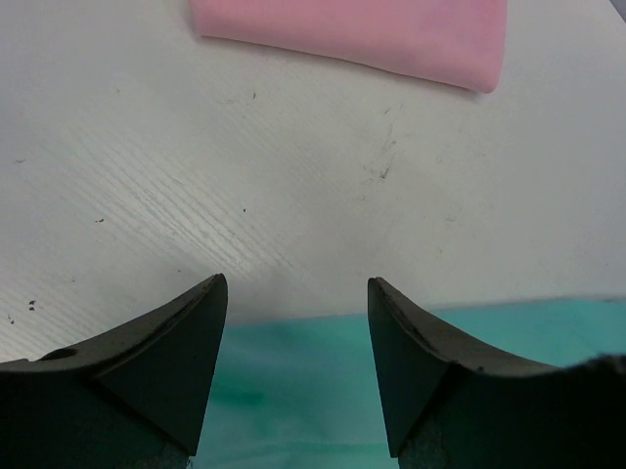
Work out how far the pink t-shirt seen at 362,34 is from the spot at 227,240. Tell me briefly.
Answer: I'd say 145 mm.
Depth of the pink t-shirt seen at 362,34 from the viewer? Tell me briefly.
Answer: Its depth is about 226 mm.
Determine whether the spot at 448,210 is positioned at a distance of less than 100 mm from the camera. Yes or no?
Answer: No.
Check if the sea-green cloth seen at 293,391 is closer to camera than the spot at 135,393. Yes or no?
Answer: No.
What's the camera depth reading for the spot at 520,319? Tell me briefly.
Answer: Around 283 mm.
